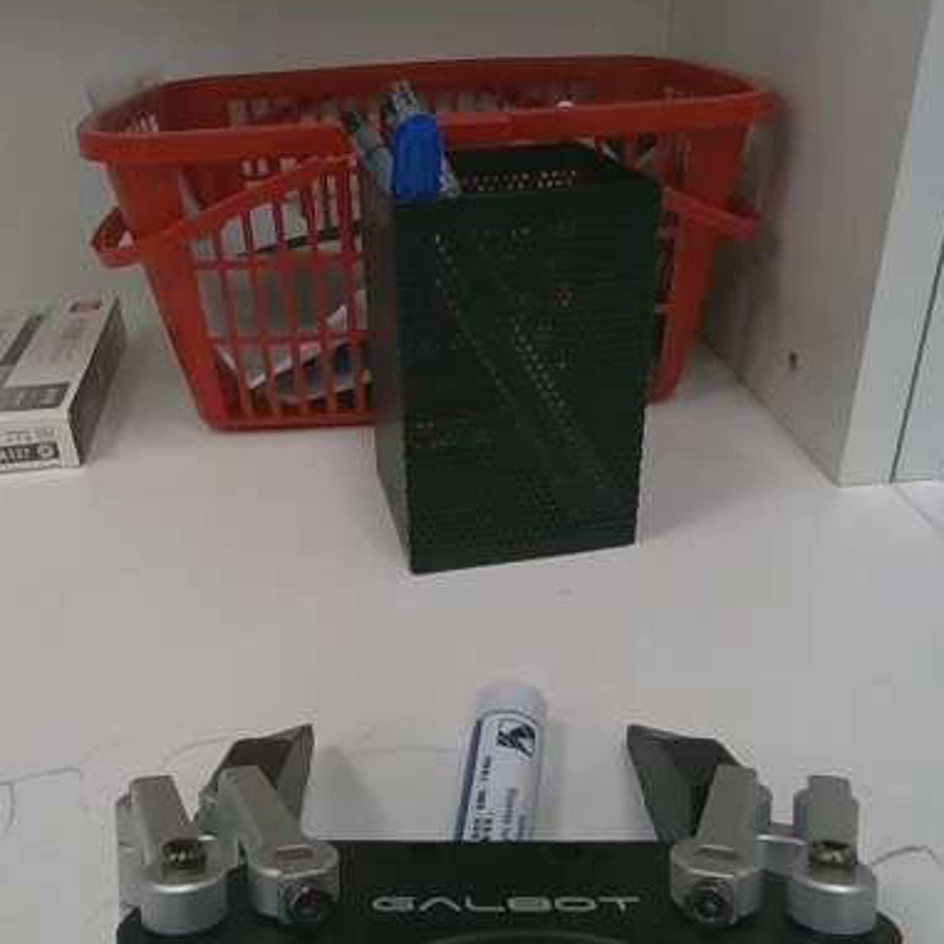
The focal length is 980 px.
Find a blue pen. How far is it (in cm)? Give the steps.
Location: (417, 159)
Edge pixels: (417, 117), (417, 199)
Apparent span = 199 - 117 = 82 px
Actual span ≈ 1.9 cm
Depth = focal length · actual span / apparent span = 980 · 1.9 / 82 = 22.7 cm
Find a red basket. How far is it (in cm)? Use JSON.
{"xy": [266, 209], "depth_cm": 33.0}
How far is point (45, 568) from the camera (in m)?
0.309
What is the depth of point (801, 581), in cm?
28.4
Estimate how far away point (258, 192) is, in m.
0.313
